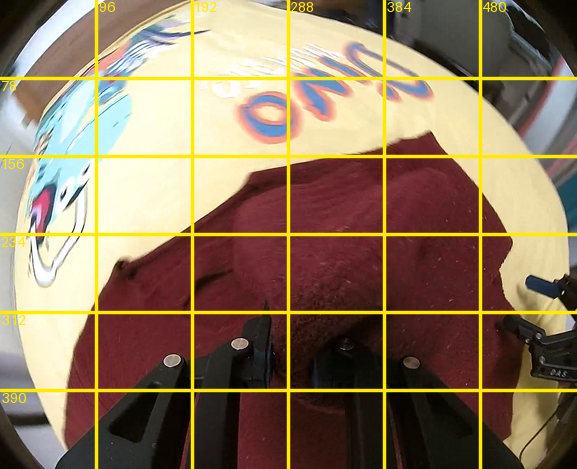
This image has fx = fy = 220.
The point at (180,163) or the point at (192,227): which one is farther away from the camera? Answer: The point at (180,163).
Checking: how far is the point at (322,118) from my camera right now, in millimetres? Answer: About 197 millimetres.
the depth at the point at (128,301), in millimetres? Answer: About 140 millimetres.
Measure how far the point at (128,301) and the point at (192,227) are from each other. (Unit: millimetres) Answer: About 83 millimetres.
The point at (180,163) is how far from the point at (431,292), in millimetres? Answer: About 242 millimetres.
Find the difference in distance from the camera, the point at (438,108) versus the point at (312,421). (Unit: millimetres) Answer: About 97 millimetres.
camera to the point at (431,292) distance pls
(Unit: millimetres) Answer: About 123 millimetres.
